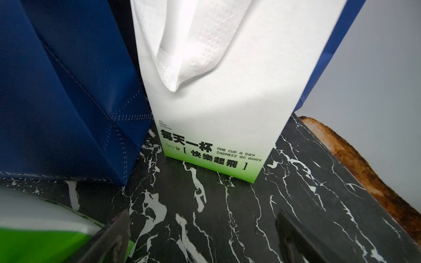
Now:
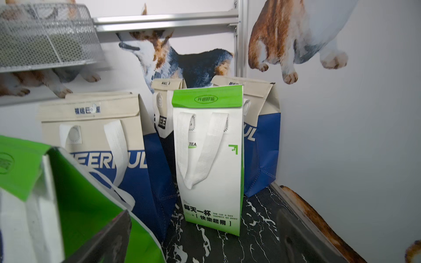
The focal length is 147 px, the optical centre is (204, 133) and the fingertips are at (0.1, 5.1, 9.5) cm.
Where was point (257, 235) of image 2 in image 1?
[281, 183]
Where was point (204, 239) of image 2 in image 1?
[196, 184]
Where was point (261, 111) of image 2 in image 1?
out of view
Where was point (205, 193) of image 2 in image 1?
[208, 110]
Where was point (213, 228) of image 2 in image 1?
[212, 169]
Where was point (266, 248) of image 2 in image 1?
[295, 202]
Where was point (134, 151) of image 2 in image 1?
out of view
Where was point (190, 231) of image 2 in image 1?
[172, 172]
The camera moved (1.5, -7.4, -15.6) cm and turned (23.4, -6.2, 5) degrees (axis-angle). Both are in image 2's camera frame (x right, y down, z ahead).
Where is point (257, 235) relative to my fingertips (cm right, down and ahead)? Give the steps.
In image 1: (281, 183)
Lens distortion: small
Corrected for the turn = (281, 183) rotated by (-23.4, 6.2, -5) degrees = (337, 263)
Shift in x = 337 - 257 = 80 px
Pixels from centre = 337 - 204 = 133 px
Depth = (focal length × move right - pixels from centre × move ahead) / shift = (147 × 1.5 - 133 × (-15.6)) / 80 = (220.5 - (-2074.8)) / 80 = 2295.3 / 80 = 28.7 cm
Right of the camera ≈ 10.4 cm
Down from the camera ≈ 18.7 cm
From the fingertips = (right, down, depth) - fingertips = (10.4, 18.7, 28.7) - (0.1, 5.1, 9.5) = (10.3, 13.6, 19.2) cm
Between the fingers? no
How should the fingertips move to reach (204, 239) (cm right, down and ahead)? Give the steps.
In image 1: (196, 184)
Lens distortion: small, but non-square pixels can throw off triangulation
Depth by eye ≈ 29.7 cm
Right of the camera ≈ 0.1 cm
Down from the camera ≈ 19.9 cm
From the fingertips = (right, down, depth) - fingertips = (0.1, 19.9, 29.7) - (0.1, 5.1, 9.5) = (0.0, 14.8, 20.2) cm
Between the fingers? no
